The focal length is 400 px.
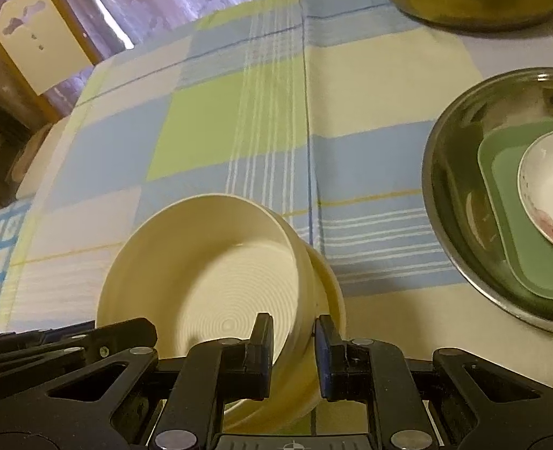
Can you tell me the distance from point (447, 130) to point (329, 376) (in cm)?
22.0

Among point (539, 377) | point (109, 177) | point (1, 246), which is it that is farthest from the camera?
point (1, 246)

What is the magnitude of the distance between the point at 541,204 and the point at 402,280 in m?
0.11

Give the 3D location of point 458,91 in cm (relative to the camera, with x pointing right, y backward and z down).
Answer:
(15.9, -31.4, -11.8)

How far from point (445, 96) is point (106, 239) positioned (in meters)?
0.35

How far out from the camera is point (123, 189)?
41.2cm

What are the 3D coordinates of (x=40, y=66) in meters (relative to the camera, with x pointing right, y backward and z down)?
(-0.887, -1.228, -0.588)

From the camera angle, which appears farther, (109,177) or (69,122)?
(69,122)

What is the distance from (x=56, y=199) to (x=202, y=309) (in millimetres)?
361

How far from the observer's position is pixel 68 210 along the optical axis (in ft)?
1.43

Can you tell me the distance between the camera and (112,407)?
6.4 centimetres

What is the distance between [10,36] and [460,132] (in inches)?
61.12

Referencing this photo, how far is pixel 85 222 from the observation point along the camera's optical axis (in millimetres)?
408

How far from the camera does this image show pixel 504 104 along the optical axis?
25.5cm

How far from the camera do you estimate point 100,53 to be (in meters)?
1.36

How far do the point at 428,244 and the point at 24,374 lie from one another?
0.24m

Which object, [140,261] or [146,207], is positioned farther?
[146,207]

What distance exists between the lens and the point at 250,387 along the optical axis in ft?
0.30

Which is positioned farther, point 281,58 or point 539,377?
point 281,58

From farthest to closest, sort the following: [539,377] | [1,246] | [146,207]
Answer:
[1,246], [146,207], [539,377]

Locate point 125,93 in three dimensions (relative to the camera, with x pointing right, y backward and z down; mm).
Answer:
(-222, -538, -192)

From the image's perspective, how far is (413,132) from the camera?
309 mm

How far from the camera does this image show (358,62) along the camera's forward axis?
38.2cm
